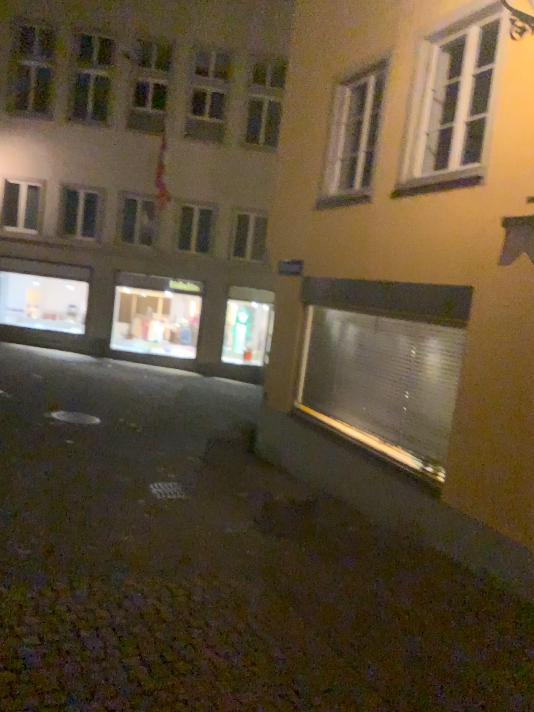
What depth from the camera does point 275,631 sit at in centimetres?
354

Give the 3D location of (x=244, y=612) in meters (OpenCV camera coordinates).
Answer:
(-0.13, 1.65, 3.74)

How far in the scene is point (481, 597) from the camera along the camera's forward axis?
13.9 feet

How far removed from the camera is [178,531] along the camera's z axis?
4980 millimetres

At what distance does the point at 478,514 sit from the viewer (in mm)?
4816

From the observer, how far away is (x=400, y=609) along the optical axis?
157 inches

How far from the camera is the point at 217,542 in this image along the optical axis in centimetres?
485

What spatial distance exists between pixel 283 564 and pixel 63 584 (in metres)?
1.62

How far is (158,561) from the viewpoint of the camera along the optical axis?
434 centimetres

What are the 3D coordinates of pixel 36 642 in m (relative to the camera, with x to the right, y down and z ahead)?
(-1.19, 1.53, 3.10)

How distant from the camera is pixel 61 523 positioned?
482 cm

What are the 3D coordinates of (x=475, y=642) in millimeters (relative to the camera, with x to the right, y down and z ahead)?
(1273, 1787, 3625)

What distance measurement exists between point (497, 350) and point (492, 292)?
1.60 ft

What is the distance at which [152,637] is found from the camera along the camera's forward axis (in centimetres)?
328
